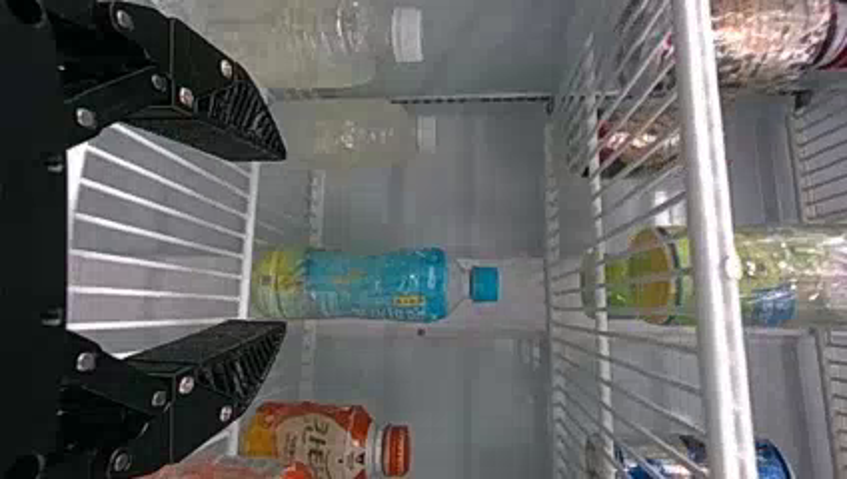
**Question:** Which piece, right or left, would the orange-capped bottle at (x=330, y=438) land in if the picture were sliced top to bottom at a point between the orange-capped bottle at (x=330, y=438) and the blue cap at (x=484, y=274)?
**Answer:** left

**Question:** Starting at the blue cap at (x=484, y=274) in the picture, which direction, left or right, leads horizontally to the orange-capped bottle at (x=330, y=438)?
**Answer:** left

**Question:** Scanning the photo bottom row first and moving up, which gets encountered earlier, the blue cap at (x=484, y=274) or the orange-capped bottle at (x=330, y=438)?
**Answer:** the orange-capped bottle

